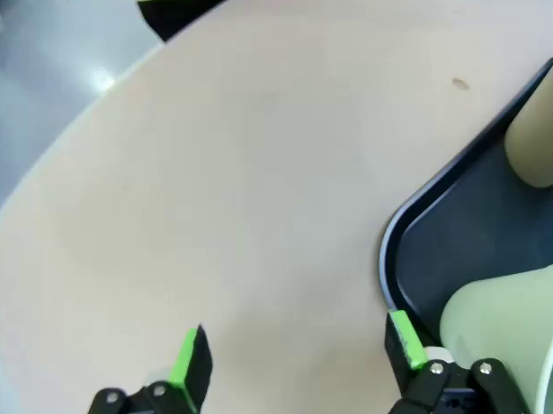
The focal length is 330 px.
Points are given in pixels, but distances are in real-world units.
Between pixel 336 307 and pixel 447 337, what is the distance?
84mm

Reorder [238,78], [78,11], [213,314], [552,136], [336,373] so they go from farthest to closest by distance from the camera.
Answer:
1. [78,11]
2. [238,78]
3. [213,314]
4. [336,373]
5. [552,136]

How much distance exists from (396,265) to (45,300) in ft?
1.141

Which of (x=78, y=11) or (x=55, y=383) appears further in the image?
(x=78, y=11)

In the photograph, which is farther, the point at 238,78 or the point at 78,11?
the point at 78,11

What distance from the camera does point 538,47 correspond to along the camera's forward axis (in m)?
0.237

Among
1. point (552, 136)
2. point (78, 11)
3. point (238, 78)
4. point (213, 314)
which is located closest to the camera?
point (552, 136)

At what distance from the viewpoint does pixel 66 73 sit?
150.5 cm

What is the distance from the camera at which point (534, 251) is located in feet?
0.672

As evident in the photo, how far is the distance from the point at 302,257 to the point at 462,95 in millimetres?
197

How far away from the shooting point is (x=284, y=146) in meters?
0.263

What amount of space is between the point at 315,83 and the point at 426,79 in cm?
10.0

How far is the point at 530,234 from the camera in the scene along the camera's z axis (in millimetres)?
208

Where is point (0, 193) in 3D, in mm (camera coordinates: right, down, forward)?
(-1664, -89, 1467)

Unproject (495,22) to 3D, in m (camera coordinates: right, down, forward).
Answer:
(0.232, -0.197, 0.251)

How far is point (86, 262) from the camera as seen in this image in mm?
279

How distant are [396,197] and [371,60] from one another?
12.7 cm

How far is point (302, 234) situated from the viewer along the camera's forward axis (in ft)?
0.806

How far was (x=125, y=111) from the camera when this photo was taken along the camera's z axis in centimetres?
30.6

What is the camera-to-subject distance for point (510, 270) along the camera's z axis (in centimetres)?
20.7

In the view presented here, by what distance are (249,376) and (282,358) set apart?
3.1 cm

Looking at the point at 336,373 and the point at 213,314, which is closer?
the point at 336,373

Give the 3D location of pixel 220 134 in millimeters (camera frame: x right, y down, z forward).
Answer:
(-48, -63, 277)
